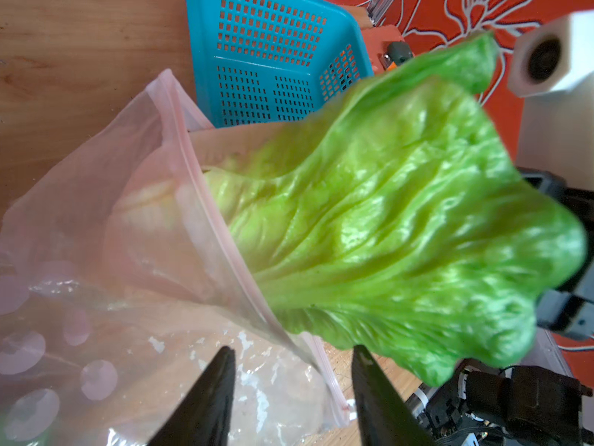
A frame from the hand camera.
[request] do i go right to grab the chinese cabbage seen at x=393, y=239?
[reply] Yep
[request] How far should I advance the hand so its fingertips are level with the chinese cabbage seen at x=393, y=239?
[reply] 0.009 m
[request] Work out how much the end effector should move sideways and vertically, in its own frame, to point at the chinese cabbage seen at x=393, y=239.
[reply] Right 0.034 m, up 0.044 m
